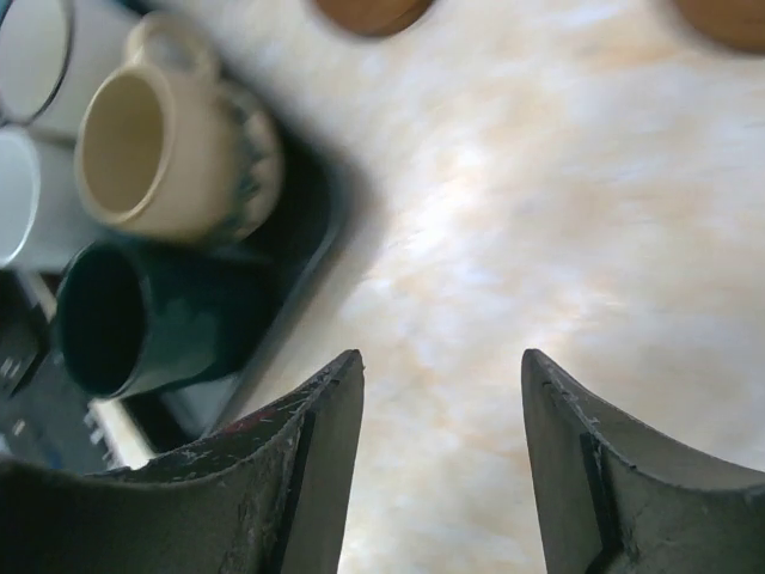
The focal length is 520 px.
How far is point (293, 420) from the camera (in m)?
0.092
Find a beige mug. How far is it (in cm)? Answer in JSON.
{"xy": [178, 156], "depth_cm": 25.8}
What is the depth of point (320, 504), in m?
0.098
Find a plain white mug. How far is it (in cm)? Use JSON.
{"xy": [31, 227], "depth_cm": 31.0}
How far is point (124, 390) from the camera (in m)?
0.267
